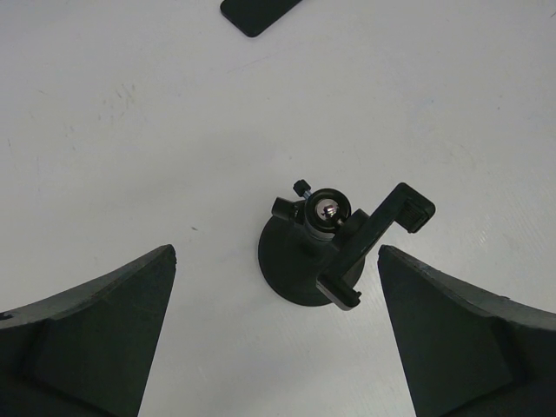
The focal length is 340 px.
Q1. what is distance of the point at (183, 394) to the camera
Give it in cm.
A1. It's 33.5 cm away.

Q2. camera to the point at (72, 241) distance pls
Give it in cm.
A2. About 38.1 cm.

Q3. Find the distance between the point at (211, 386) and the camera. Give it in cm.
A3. 33.6 cm.

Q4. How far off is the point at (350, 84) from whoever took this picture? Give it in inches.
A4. About 16.4 in from the camera.

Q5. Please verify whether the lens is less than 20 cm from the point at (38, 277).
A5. No.

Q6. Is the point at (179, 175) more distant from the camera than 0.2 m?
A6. Yes.

